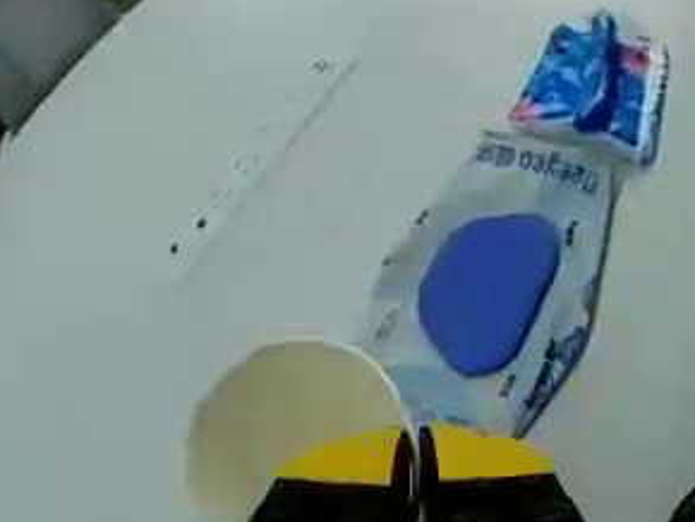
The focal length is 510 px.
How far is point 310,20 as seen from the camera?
538 mm

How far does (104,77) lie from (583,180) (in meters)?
0.703

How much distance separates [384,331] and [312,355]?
6.74 inches

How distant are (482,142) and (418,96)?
9.9 cm

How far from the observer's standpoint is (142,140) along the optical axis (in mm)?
543

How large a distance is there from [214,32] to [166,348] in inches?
17.34

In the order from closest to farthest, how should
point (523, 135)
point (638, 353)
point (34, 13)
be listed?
1. point (638, 353)
2. point (523, 135)
3. point (34, 13)

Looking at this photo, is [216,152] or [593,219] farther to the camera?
[216,152]

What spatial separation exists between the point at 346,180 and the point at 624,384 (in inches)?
9.93

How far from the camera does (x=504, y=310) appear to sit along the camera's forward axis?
284 millimetres

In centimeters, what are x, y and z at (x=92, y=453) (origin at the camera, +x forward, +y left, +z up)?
(36.0, 21.4, -16.3)

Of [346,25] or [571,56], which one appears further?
[346,25]

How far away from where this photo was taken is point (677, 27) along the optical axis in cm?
34.5

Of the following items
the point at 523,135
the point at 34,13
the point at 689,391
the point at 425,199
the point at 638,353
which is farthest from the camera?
the point at 34,13

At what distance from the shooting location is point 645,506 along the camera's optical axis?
0.210m

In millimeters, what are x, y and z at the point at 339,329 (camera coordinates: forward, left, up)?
(334, 6, -45)

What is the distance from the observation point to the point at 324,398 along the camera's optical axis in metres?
0.136

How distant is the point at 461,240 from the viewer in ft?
1.034

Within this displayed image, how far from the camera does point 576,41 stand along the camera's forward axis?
0.362 meters

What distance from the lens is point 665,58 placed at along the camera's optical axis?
0.333 m

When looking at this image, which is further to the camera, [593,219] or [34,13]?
[34,13]

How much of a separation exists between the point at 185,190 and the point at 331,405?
378 millimetres

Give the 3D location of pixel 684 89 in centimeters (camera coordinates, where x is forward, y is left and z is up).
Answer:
(31.5, -26.2, 13.0)
